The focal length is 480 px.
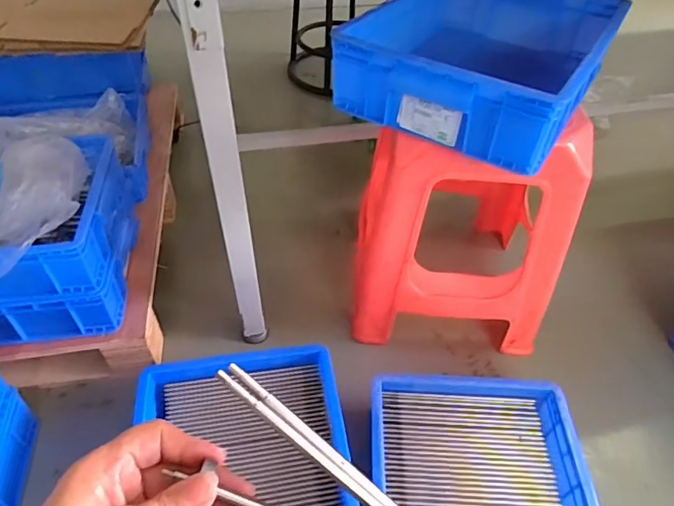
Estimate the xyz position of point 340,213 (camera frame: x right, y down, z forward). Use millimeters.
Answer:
(9, -100, 1209)

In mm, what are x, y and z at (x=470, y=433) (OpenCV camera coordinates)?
(209, 282, 763)

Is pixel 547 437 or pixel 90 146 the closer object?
pixel 547 437

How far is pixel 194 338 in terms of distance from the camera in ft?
3.553

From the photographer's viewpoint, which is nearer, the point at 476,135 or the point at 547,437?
the point at 476,135

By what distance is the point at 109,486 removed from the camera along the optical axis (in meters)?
0.261

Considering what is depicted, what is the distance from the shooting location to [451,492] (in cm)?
70.4

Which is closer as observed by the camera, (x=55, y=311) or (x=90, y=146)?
(x=55, y=311)

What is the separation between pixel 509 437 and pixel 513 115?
1.620 feet

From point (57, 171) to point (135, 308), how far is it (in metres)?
0.256

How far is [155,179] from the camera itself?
3.575 ft

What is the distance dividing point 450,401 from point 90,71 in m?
1.061

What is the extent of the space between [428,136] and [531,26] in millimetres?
340

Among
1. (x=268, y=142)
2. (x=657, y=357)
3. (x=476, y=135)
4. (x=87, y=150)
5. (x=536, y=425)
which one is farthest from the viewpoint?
(x=268, y=142)

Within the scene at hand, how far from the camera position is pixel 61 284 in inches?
28.42

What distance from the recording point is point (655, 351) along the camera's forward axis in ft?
3.479

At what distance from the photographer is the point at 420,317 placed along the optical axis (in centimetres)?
91.9

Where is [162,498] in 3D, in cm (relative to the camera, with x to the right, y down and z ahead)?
(-9.2, 13.0, 26.0)

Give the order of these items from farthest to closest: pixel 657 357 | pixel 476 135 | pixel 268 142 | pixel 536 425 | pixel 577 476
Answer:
pixel 268 142
pixel 657 357
pixel 536 425
pixel 577 476
pixel 476 135

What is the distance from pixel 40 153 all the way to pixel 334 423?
0.600m

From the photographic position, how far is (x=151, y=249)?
0.952 m

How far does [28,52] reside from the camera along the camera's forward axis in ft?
3.378

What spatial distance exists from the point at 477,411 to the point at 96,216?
66.8 cm
